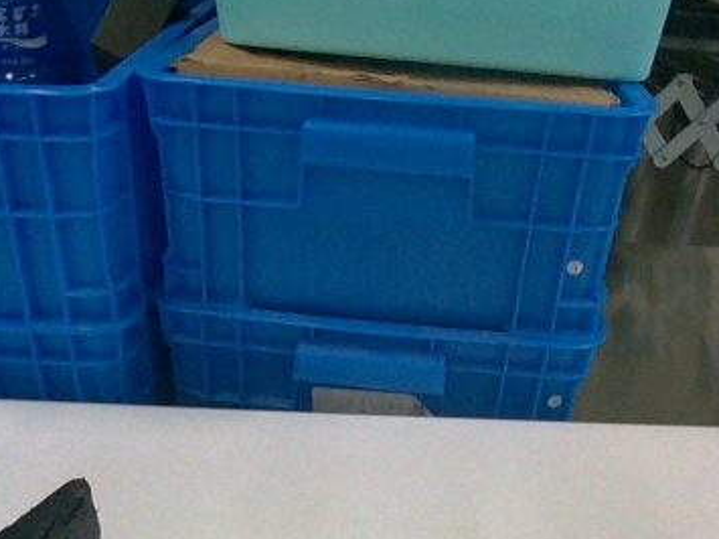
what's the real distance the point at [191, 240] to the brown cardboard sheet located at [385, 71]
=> 6.9 inches
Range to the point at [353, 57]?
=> 23.1 inches
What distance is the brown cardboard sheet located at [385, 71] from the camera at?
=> 22.3 inches
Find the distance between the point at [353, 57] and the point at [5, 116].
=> 9.4 inches
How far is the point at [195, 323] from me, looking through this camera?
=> 22.0 inches
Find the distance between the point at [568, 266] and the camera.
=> 20.8 inches
